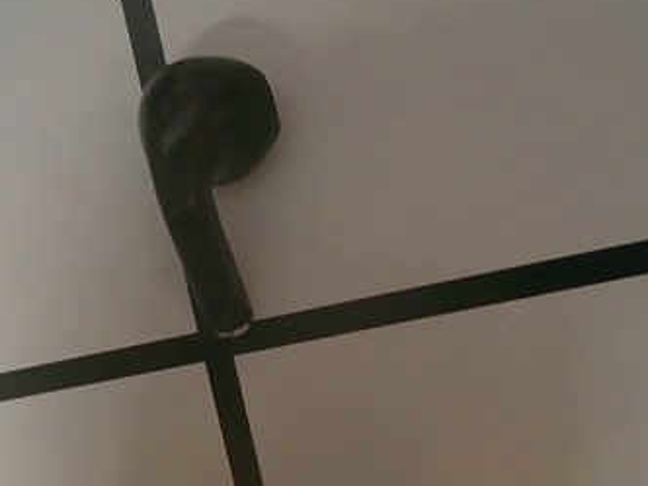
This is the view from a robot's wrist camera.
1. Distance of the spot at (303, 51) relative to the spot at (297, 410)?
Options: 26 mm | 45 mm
45 mm
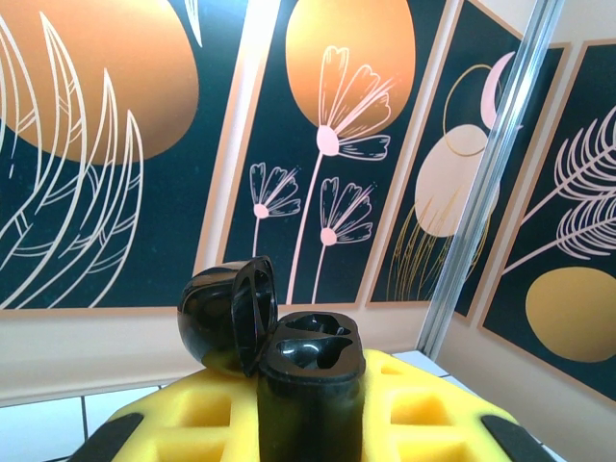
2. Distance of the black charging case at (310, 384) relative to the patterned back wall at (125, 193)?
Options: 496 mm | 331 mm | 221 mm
496 mm
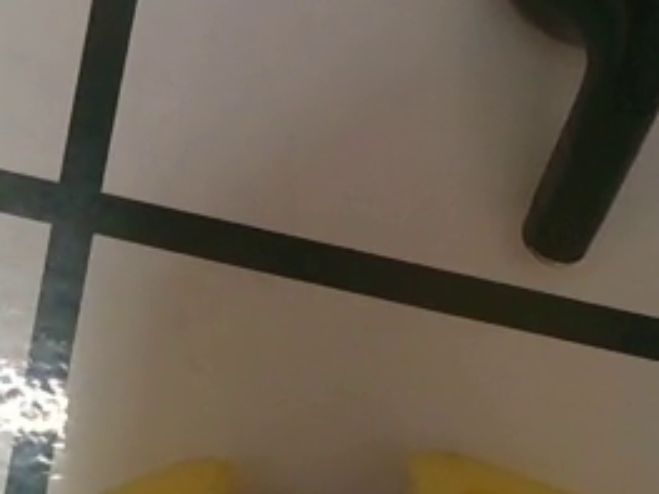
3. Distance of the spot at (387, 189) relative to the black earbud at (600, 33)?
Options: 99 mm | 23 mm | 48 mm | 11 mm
23 mm
